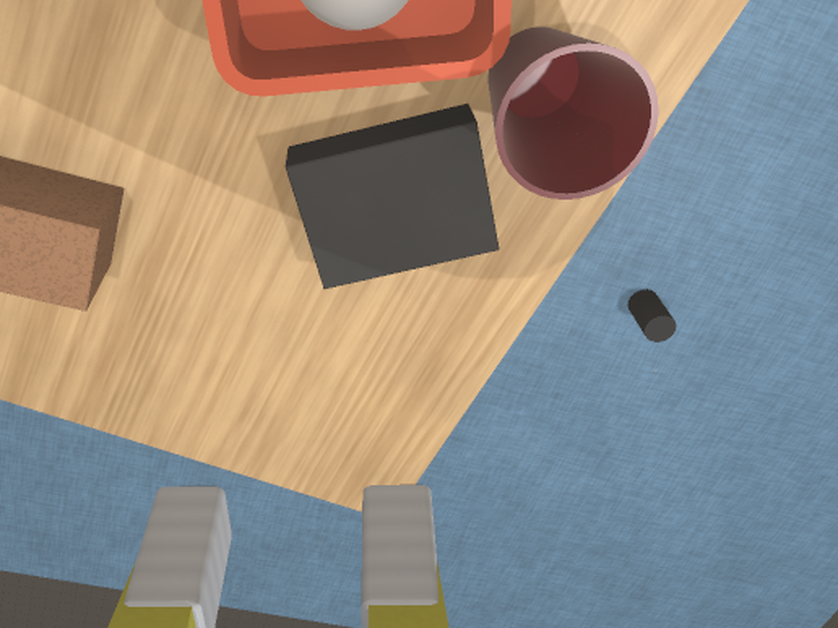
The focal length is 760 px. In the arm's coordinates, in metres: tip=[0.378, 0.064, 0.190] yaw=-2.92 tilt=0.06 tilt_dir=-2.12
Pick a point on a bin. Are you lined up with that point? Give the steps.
Bin: pixel (314, 52)
Spot straight below the gripper: (324, 21)
Offset right in the picture ~ -0.006 m
Offset up in the picture ~ -0.020 m
Picture right, in the arm's axes = (cos(yaw), sin(yaw)) = (cos(-2.92), sin(-2.92)) = (-0.976, -0.220)
Picture up, in the arm's axes = (-sin(yaw), cos(yaw)) = (0.220, -0.976)
Move = offset right * picture right + offset up * picture up = -0.006 * (-0.976, -0.220) + (-0.020) * (0.220, -0.976) = (0.001, 0.021) m
Goal = tip + move = (0.378, 0.064) + (0.001, 0.021) = (0.379, 0.085) m
Length of the move = sqrt(0.001**2 + 0.021**2) = 0.021 m
Lined up (within 0.02 m)? 0.021 >= 0.02, so no
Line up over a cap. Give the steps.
Cap: pixel (652, 315)
Spot straight below the gripper: (324, 21)
Offset right in the picture ~ 0.181 m
Offset up in the picture ~ -0.172 m
Picture right, in the arm's axes = (cos(yaw), sin(yaw)) = (cos(-2.92), sin(-2.92)) = (-0.976, -0.220)
Picture up, in the arm's axes = (-sin(yaw), cos(yaw)) = (0.220, -0.976)
Move = offset right * picture right + offset up * picture up = 0.181 * (-0.976, -0.220) + (-0.172) * (0.220, -0.976) = (-0.214, 0.128) m
Goal = tip + move = (0.378, 0.064) + (-0.214, 0.128) = (0.164, 0.192) m
Length of the move = sqrt((-0.214)**2 + 0.128**2) = 0.249 m
Lined up before the move (within 0.02 m)? 0.249 >= 0.02, so no
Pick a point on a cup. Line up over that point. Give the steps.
Cup: pixel (570, 112)
Spot straight below the gripper: (324, 21)
Offset right in the picture ~ 0.122 m
Offset up in the picture ~ -0.053 m
Picture right, in the arm's axes = (cos(yaw), sin(yaw)) = (cos(-2.92), sin(-2.92)) = (-0.976, -0.220)
Picture up, in the arm's axes = (-sin(yaw), cos(yaw)) = (0.220, -0.976)
Move = offset right * picture right + offset up * picture up = 0.122 * (-0.976, -0.220) + (-0.053) * (0.220, -0.976) = (-0.131, 0.025) m
Goal = tip + move = (0.378, 0.064) + (-0.131, 0.025) = (0.247, 0.089) m
Length of the move = sqrt((-0.131)**2 + 0.025**2) = 0.133 m
Lined up before the move (within 0.02 m)? 0.133 >= 0.02, so no
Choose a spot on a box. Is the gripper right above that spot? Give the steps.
Box: pixel (393, 197)
Spot straight below the gripper: (324, 21)
Offset right in the picture ~ 0.032 m
Offset up in the picture ~ -0.091 m
Picture right, in the arm's axes = (cos(yaw), sin(yaw)) = (cos(-2.92), sin(-2.92)) = (-0.976, -0.220)
Picture up, in the arm's axes = (-sin(yaw), cos(yaw)) = (0.220, -0.976)
Move = offset right * picture right + offset up * picture up = 0.032 * (-0.976, -0.220) + (-0.091) * (0.220, -0.976) = (-0.051, 0.082) m
Goal = tip + move = (0.378, 0.064) + (-0.051, 0.082) = (0.327, 0.146) m
Length of the move = sqrt((-0.051)**2 + 0.082**2) = 0.097 m
Lined up (within 0.02 m)? 0.097 >= 0.02, so no
